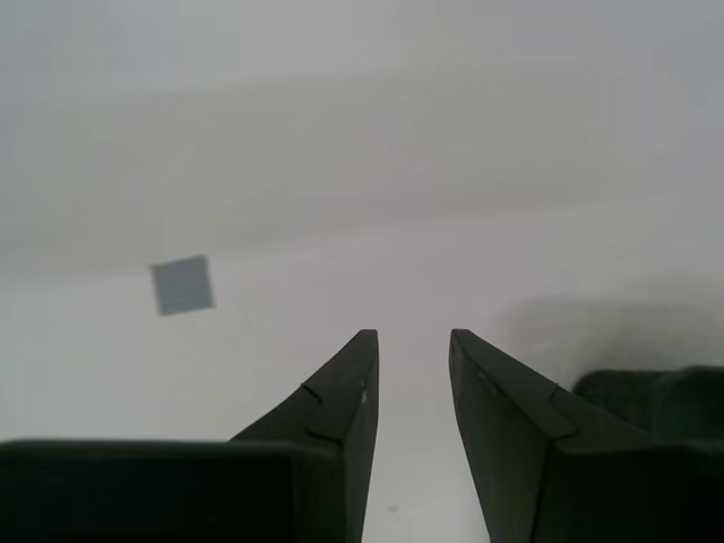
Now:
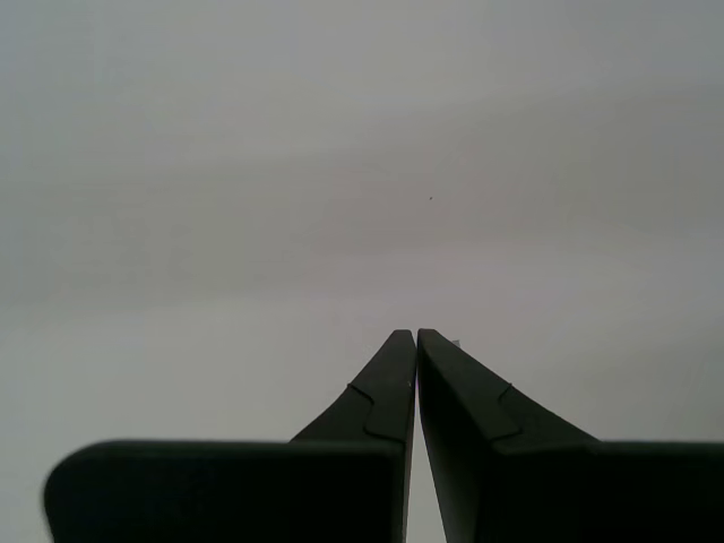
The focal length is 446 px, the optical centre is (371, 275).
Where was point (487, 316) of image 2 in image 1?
[199, 216]
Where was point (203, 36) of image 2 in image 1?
out of view
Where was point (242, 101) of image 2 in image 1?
out of view
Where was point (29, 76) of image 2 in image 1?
out of view
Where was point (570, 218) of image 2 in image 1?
[295, 110]
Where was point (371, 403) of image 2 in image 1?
on the gripper
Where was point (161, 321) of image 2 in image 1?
out of view
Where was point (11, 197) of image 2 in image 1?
out of view
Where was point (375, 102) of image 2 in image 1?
out of view
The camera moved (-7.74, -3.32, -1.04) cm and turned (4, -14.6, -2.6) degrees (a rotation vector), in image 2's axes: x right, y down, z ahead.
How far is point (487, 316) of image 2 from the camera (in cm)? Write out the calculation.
In image 1: (199, 216)
Lens distortion: small
With the camera's turn undone = (199, 216) rotated by (-4, 14.6, 2.6) degrees = (323, 245)
Shift in x = 323 - 487 = -164 px
Pixels from centre = 323 - 371 = -48 px
Depth = (focal length * move right - pixels from centre * move ahead) / shift = (446 * (-7.74) - (-48) * (-1.04)) / (-164) = (-3452.04 - 49.92) / (-164) = -3501.96 / (-164) = 21.4 cm
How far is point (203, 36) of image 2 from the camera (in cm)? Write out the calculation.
In image 1: out of view, so can't triangulate
Depth by eye: about 24.1 cm
